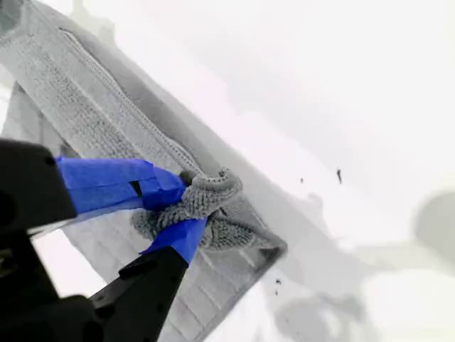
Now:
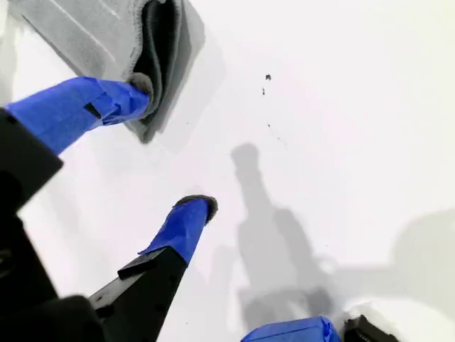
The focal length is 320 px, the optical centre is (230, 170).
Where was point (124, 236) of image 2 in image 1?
out of view
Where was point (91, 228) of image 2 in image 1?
out of view
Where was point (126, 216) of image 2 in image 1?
out of view
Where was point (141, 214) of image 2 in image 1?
out of view
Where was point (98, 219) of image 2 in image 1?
out of view
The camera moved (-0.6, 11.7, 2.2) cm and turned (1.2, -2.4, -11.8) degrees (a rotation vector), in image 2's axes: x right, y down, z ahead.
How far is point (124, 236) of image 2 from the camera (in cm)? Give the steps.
Same point in image 1: out of view, so can't triangulate
Estimated depth: about 26.5 cm
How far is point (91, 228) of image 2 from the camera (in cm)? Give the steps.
Same point in image 1: out of view, so can't triangulate
Estimated depth: about 29.7 cm
